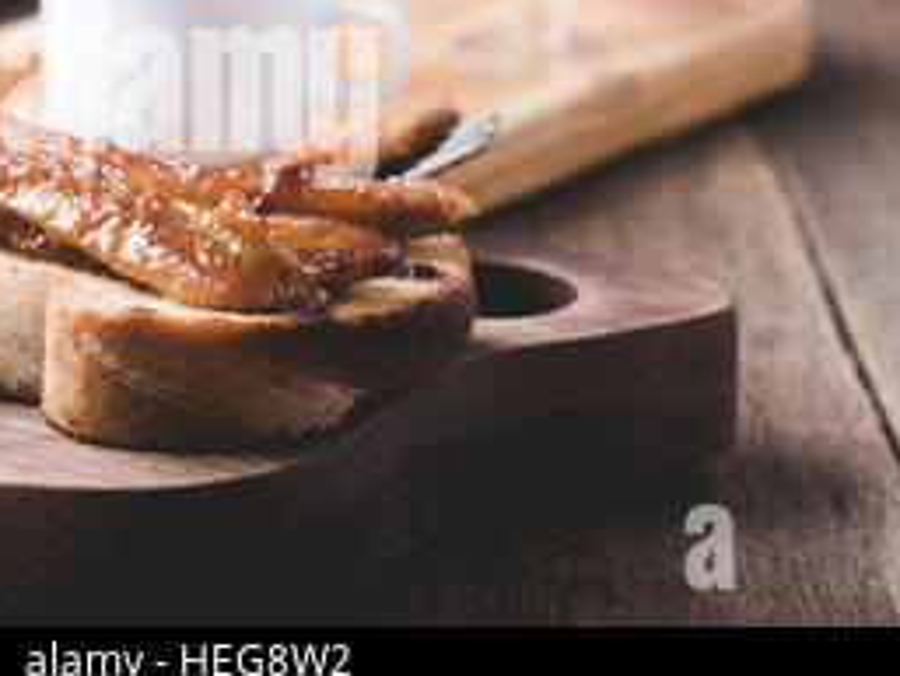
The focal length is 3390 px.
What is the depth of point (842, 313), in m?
0.761
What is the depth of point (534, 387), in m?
0.652
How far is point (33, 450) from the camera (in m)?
0.609
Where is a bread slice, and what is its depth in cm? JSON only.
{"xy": [141, 341], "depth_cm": 60.1}
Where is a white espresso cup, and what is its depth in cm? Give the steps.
Location: (201, 36)
Edge pixels: (43, 26), (407, 54)
Size in pixels = √((407 - 43)² + (54 - 26)²) = 365 px
Real size ≈ 7.9 cm
Distance = focal length × real size / size in pixels = 3390 × 7.9 / 365 = 73.4 cm
